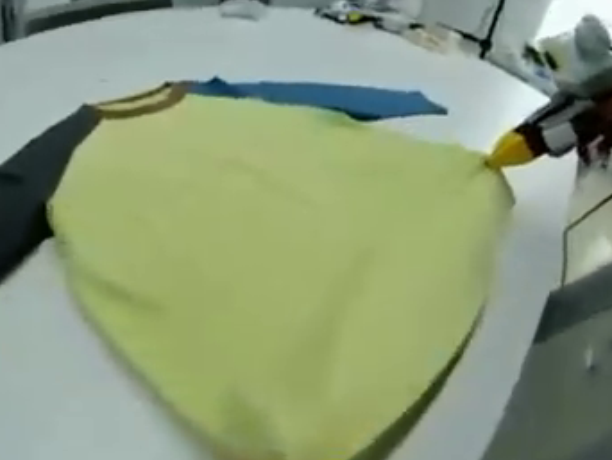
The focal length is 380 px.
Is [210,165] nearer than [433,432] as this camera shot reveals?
No

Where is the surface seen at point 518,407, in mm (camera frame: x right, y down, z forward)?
(138, 107, 196)

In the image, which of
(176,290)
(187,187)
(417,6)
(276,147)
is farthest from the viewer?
(417,6)

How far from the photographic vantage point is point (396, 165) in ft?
1.194

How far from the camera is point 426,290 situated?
23.8cm

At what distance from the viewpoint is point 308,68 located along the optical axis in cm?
62.9

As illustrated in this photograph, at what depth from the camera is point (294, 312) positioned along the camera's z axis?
202 mm

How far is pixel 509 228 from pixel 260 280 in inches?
11.35

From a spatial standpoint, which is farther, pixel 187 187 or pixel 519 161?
pixel 519 161

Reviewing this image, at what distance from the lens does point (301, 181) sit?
32.0 centimetres

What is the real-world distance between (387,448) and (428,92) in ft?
2.326

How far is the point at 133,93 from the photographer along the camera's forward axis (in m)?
0.426

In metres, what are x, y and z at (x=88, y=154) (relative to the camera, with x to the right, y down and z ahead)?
(-0.195, -0.076, 0.302)

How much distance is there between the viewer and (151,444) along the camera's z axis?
5.62 inches

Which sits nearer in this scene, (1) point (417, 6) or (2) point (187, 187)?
(2) point (187, 187)

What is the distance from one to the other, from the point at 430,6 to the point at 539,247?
5179mm

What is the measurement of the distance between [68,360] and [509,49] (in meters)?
4.202

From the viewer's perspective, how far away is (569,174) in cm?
61.8

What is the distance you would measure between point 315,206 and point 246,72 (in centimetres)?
35.9

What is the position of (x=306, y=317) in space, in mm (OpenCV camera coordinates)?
(1, 47, 200)

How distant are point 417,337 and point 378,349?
0.097ft

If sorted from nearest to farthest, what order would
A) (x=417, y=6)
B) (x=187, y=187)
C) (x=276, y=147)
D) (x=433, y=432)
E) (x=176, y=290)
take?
(x=433, y=432) → (x=176, y=290) → (x=187, y=187) → (x=276, y=147) → (x=417, y=6)

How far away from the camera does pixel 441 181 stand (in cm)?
34.5
